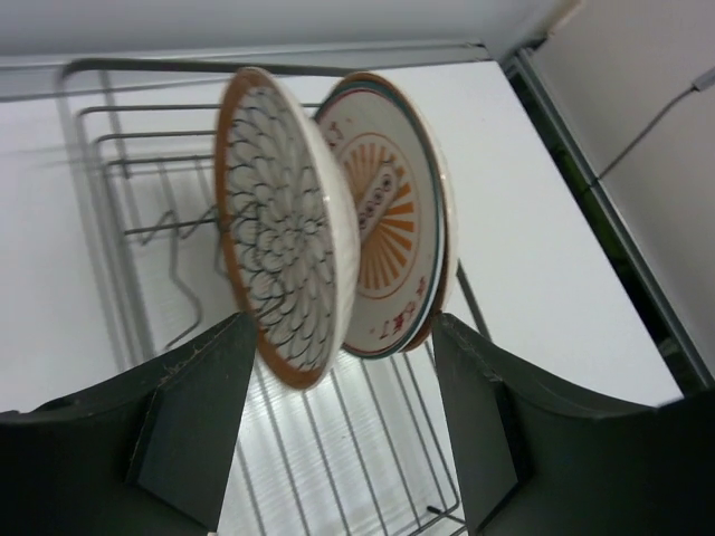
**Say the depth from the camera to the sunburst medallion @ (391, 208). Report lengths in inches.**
The depth at the sunburst medallion @ (391, 208) is 11.9 in.

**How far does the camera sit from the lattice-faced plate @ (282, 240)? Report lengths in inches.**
Along the camera's viewing axis, the lattice-faced plate @ (282, 240) is 12.2 in out.

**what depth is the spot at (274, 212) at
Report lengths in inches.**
In camera coordinates, the spot at (274, 212) has a depth of 12.3 in.

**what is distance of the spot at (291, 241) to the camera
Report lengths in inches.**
By my estimate, the spot at (291, 241) is 11.9 in from the camera.

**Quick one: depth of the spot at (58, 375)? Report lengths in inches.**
Seen from the camera, the spot at (58, 375) lies at a depth of 12.0 in.

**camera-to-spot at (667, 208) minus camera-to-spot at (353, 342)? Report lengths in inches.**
Relative to the spot at (353, 342), the spot at (667, 208) is further back by 16.7 in.

